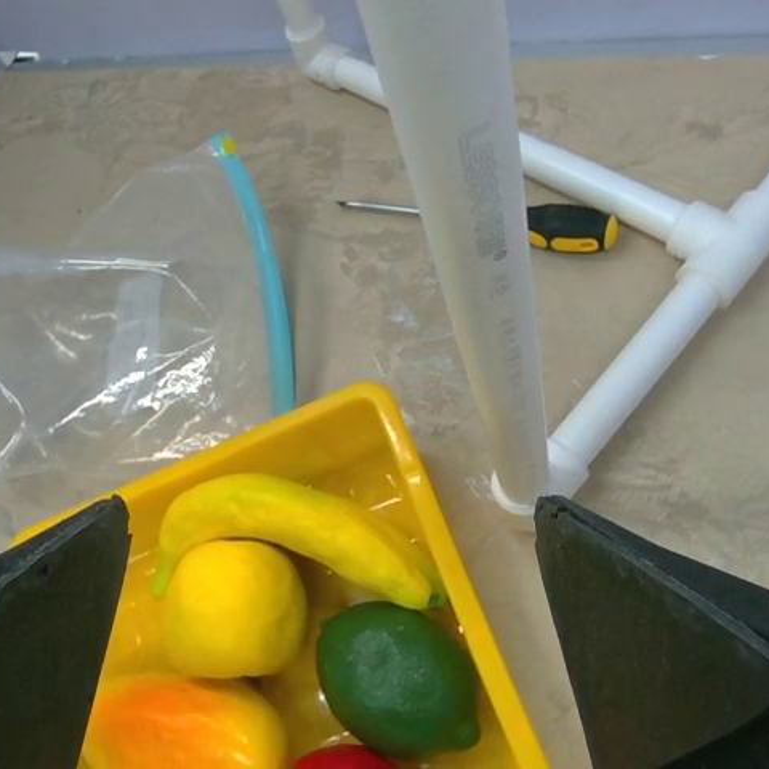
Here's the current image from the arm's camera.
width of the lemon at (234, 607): 7 centimetres
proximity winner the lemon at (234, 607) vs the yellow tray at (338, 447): the lemon
